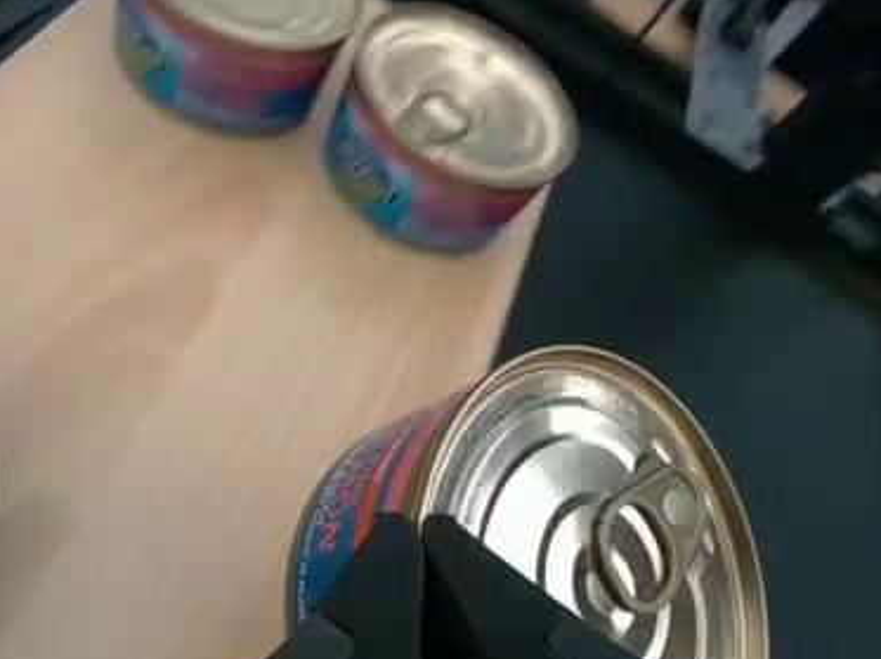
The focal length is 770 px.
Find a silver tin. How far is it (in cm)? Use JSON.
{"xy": [464, 93], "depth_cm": 27.0}
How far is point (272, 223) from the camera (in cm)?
26.7
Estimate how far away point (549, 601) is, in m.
0.08
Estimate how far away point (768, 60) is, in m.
0.48
